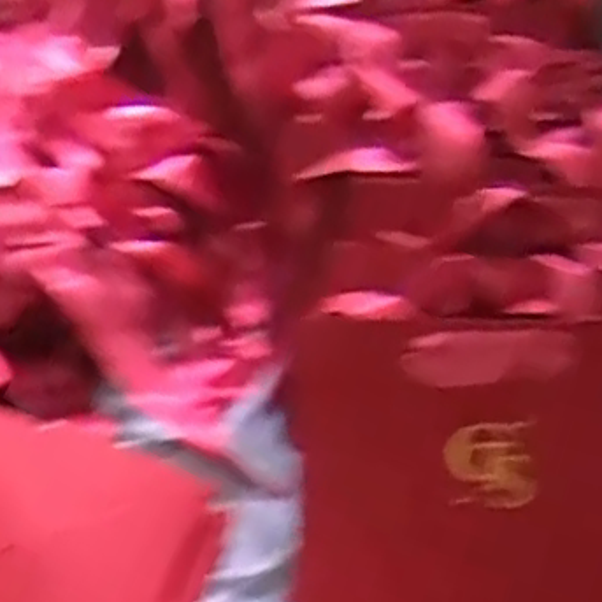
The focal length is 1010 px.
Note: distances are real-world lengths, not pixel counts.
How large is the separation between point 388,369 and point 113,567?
0.118 metres

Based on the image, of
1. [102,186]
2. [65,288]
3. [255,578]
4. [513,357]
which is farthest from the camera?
[102,186]

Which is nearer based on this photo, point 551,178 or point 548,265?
point 548,265

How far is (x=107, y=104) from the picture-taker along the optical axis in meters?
0.557

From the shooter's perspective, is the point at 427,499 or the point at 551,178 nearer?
the point at 427,499

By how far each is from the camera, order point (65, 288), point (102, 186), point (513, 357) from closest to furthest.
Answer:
point (513, 357) < point (65, 288) < point (102, 186)

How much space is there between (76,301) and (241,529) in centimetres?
12.9

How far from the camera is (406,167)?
41.9cm

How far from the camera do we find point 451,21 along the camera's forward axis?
0.498 m

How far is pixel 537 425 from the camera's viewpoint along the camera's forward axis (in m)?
0.347

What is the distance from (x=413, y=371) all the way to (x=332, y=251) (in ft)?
0.198

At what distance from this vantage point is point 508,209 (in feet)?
1.278

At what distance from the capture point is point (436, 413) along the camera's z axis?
13.90 inches

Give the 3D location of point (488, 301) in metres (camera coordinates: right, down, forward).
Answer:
(0.069, 0.000, 0.367)

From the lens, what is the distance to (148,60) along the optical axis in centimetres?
65.5

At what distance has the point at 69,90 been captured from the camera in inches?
22.05

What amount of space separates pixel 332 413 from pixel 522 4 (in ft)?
0.922

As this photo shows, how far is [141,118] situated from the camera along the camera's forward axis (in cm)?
53.5

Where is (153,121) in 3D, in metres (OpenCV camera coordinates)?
(-0.077, -0.094, 0.535)

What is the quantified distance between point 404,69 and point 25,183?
185mm

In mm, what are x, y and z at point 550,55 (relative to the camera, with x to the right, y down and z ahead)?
(122, -120, 490)

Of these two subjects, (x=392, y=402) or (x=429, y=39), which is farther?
(x=429, y=39)

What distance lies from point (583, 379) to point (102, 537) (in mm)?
178
